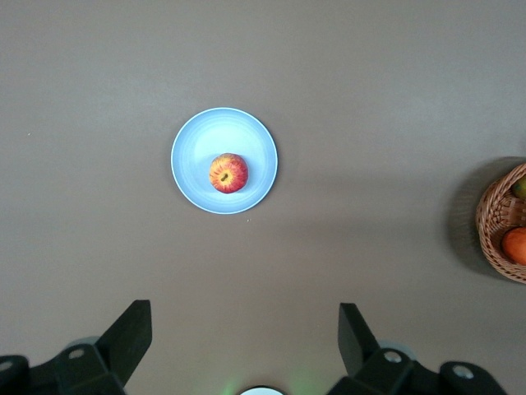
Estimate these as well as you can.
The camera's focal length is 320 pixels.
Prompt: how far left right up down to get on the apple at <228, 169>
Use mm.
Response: 55 millimetres to the left and 83 millimetres up to line up with the apple at <228, 169>.

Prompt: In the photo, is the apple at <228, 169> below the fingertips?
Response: No.

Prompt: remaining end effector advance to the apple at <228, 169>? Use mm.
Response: About 404 millimetres, forward only.

